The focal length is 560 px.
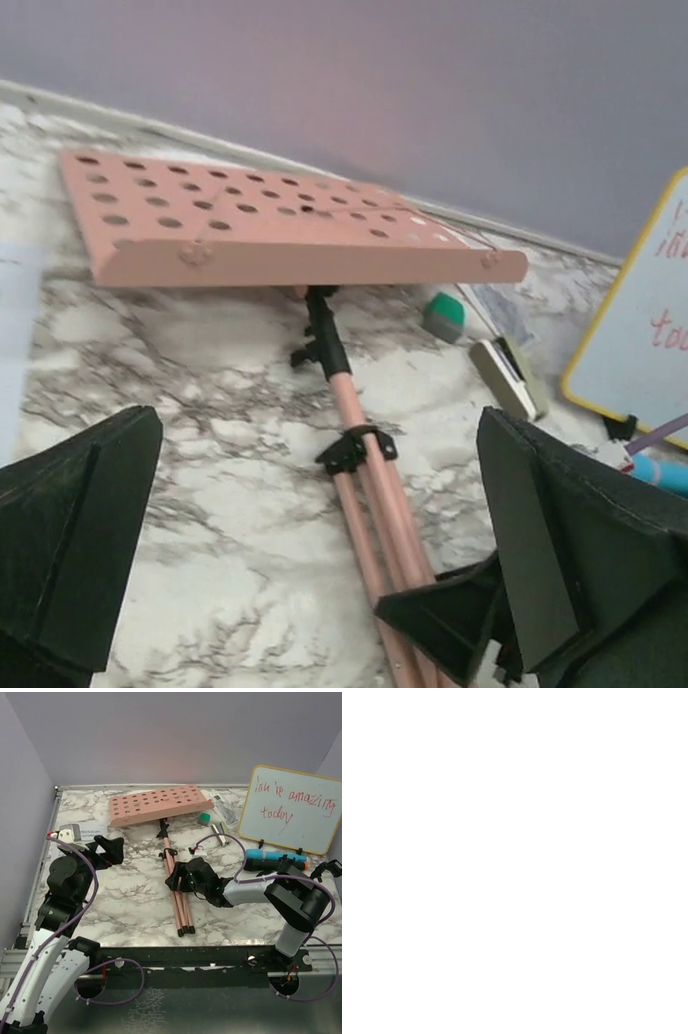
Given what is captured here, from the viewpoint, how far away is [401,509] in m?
0.416

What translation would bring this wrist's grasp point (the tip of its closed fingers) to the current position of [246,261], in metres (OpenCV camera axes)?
(-0.062, -0.079, 0.247)

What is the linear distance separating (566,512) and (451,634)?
309mm

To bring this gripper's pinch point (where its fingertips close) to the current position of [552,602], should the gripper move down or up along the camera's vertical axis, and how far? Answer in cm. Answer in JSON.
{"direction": "down", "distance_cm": 2.5}

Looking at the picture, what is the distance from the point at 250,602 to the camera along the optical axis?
0.388 metres

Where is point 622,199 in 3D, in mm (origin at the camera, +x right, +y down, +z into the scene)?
(419, -217, 842)

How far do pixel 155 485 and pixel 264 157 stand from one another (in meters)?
0.426

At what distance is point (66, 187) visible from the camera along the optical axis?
0.473 metres

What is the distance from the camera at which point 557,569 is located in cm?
9.6

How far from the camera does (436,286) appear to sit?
680mm

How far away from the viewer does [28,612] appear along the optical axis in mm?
86

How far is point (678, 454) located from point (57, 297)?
0.730 metres

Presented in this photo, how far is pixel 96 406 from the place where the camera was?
16.43 inches

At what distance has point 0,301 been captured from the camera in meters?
0.429

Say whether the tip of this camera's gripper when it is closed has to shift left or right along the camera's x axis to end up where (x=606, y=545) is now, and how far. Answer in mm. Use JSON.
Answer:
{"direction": "right", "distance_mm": 44}

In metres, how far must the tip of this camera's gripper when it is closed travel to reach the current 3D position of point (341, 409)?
0.325

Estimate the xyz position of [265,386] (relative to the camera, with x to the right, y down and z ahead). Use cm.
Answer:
(-6.9, 3.7, 49.3)

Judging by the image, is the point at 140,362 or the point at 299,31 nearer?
the point at 140,362

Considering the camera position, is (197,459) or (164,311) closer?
(197,459)

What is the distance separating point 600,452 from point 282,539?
1.225 ft

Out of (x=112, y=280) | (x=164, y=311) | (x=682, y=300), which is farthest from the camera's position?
(x=682, y=300)

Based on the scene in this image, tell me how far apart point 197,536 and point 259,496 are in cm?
5.8

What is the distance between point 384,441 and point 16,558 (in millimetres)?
383

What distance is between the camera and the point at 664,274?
0.612m

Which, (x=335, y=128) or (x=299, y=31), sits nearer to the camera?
(x=299, y=31)

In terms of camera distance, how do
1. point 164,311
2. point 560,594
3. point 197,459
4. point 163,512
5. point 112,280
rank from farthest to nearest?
point 164,311 > point 197,459 > point 163,512 > point 112,280 > point 560,594

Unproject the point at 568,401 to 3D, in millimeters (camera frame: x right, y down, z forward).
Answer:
(268, 69, 669)
